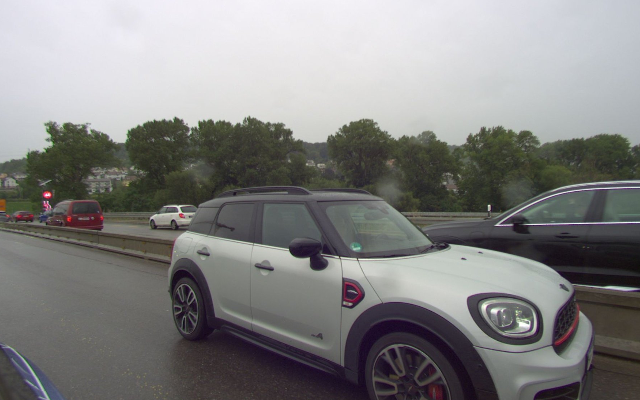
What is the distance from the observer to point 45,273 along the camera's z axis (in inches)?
315

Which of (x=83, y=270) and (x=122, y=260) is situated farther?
(x=122, y=260)

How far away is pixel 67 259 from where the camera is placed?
1009 cm

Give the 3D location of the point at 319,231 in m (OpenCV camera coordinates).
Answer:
(0.00, 0.40, 4.65)

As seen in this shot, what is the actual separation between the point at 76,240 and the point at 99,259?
5020 millimetres

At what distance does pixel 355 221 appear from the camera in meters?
4.25

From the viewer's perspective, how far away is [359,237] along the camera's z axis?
4.12 meters

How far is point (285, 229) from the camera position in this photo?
14.6ft

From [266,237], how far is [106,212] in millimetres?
16580

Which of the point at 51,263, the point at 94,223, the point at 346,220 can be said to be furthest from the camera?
the point at 94,223

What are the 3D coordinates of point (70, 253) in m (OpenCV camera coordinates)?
(-8.04, 1.68, 11.63)

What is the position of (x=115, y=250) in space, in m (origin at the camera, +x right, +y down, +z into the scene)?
(-6.32, 1.52, 11.13)

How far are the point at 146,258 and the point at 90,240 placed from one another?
476cm

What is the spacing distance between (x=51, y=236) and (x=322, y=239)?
1739 cm

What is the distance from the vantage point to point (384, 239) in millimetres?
3950

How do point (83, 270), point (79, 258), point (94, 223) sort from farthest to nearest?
point (94, 223)
point (79, 258)
point (83, 270)

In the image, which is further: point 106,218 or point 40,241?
point 106,218

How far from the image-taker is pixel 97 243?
12.4 m

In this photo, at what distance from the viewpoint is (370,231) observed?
4.14 metres

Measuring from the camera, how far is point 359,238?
13.9ft

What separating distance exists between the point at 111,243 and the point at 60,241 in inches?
231

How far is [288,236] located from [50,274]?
6.58 meters

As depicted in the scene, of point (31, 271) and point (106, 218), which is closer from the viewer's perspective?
point (31, 271)
